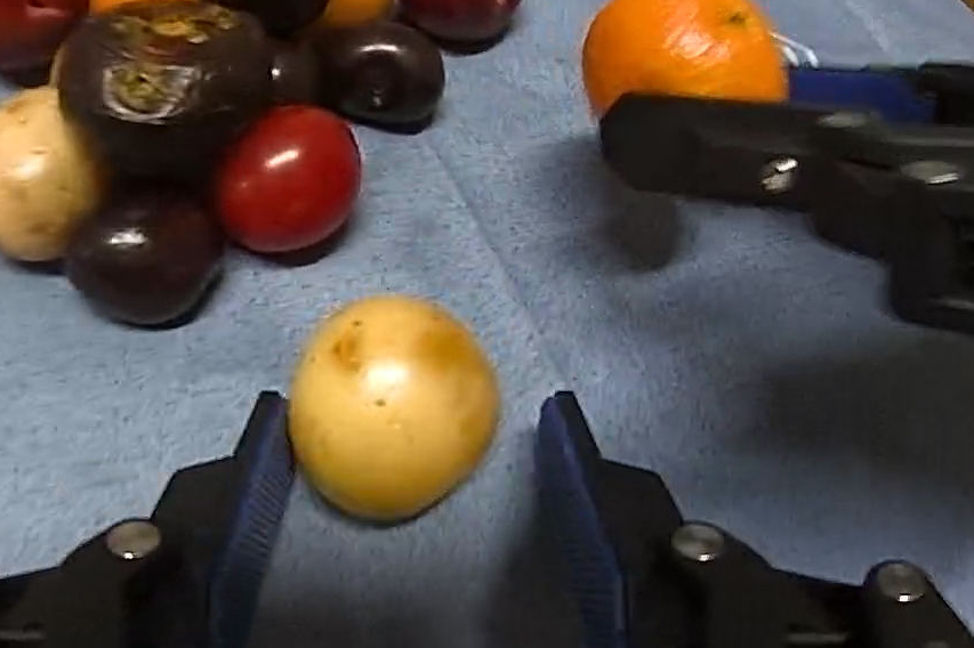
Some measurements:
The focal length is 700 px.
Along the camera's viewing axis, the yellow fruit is 10 centimetres out.
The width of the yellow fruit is 3 centimetres.
